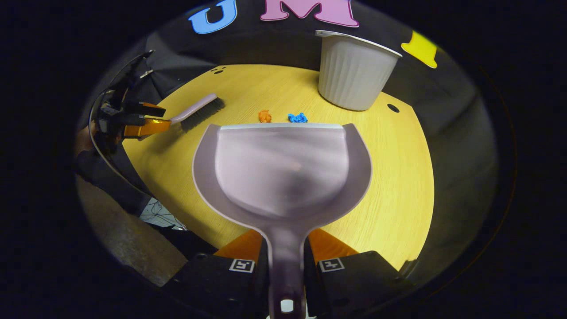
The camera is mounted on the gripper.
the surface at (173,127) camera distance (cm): 33.3
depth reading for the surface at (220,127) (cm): 18.5
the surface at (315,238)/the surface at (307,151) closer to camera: surface at (315,238)
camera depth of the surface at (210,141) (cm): 16.7
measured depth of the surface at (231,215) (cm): 11.8
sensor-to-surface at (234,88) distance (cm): 42.3
